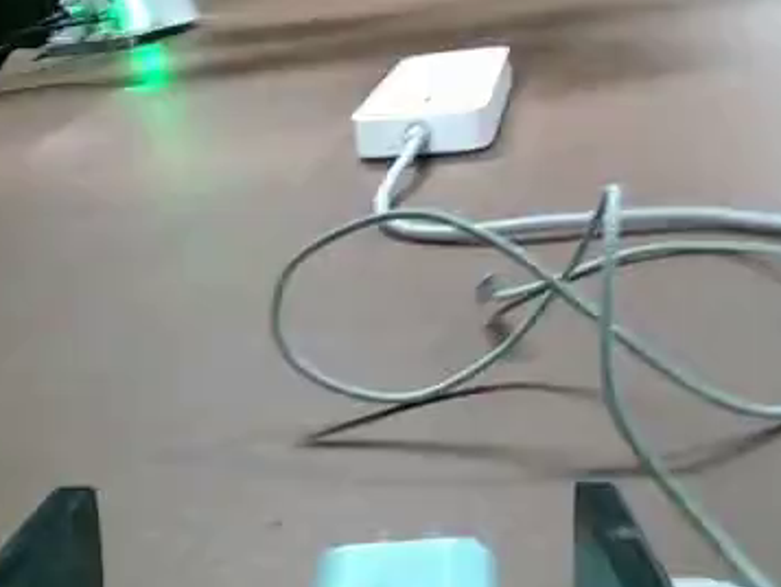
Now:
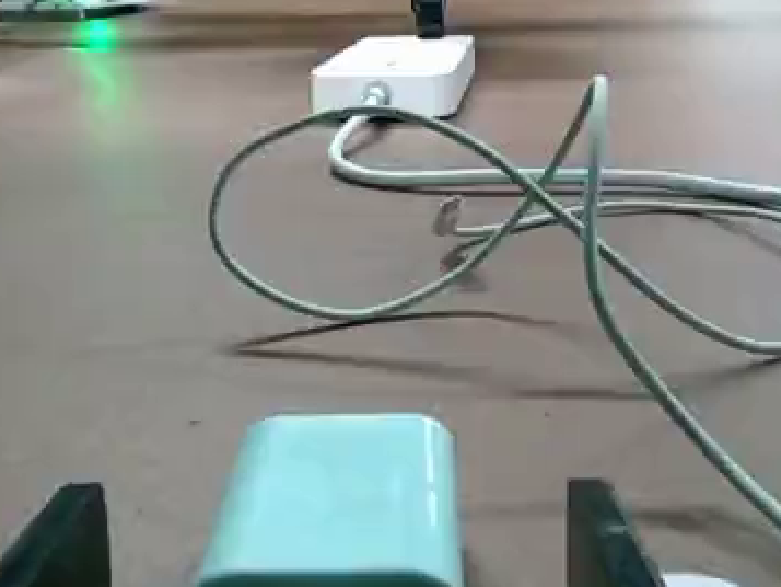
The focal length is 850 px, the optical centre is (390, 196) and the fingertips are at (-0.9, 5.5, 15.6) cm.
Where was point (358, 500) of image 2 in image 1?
out of view
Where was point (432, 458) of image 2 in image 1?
[475, 584]
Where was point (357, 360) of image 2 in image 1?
[415, 445]
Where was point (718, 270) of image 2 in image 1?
[744, 320]
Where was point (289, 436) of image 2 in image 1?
[354, 568]
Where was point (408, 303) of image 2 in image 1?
[456, 382]
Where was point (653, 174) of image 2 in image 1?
[687, 211]
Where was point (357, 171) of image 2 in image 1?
[405, 229]
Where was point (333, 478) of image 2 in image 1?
out of view
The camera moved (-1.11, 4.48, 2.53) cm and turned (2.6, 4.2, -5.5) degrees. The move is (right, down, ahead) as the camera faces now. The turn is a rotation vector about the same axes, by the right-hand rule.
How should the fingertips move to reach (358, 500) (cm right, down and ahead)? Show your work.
Same point in image 1: out of view, so can't triangulate
Depth by eye ≈ 14.0 cm
Right of the camera = (x - centre x) * depth / focal length = (358 - 390) * 14.0 / 850 = -0.5 cm
Down from the camera = (y - centre y) * depth / focal length = (500 - 196) * 14.0 / 850 = 5.0 cm
From the fingertips = (right, down, depth) - fingertips = (-0.5, 5.0, 14.0) - (-0.9, 5.5, 15.6) = (0.4, -0.5, -1.6) cm
Between the fingers? yes
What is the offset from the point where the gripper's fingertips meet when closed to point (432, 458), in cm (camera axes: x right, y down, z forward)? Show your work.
Same point in image 1: (475, 584)
Lens distortion: small
With the camera's turn undone = (475, 584) rotated by (-2.6, -4.2, 5.5) degrees = (374, 634)
Parallax in y = 634 - 458 = 176 px
Pixels from centre = 634 - 196 = 438 px
Depth = (focal length * move down - pixels from centre * move ahead) / parallax = (850 * 4.48 - 438 * 2.53) / 176 = (3808 - 1108.14) / 176 = 2699.86 / 176 = 15.3 cm
Right of the camera = (x - centre x) * depth / focal length = (432 - 390) * 15.3 / 850 = 0.8 cm
Down from the camera = (y - centre y) * depth / focal length = (458 - 196) * 15.3 / 850 = 4.7 cm
From the fingertips = (right, down, depth) - fingertips = (0.8, 4.7, 15.3) - (-0.9, 5.5, 15.6) = (1.7, -0.8, -0.3) cm
Between the fingers? yes
